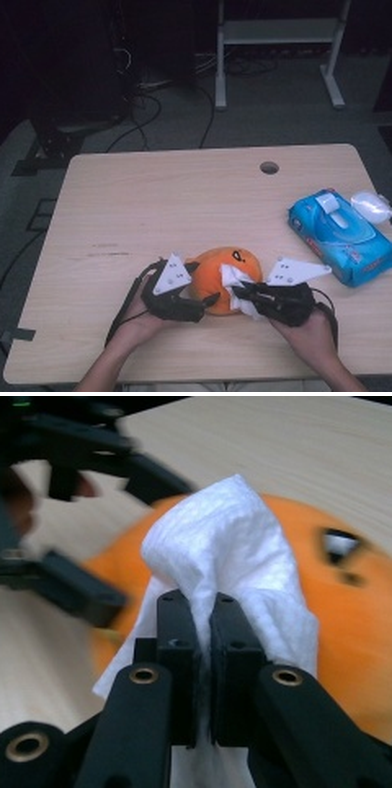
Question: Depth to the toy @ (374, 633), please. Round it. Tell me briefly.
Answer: Roughly 10 centimeters.

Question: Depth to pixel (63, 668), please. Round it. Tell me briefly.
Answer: Roughly 20 centimeters.

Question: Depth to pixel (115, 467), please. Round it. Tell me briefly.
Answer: Roughly 17 centimeters.

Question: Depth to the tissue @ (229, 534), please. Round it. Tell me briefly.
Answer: Roughly 11 centimeters.

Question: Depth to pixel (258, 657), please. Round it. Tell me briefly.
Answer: Roughly 7 centimeters.

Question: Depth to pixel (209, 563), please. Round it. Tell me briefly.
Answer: Roughly 10 centimeters.

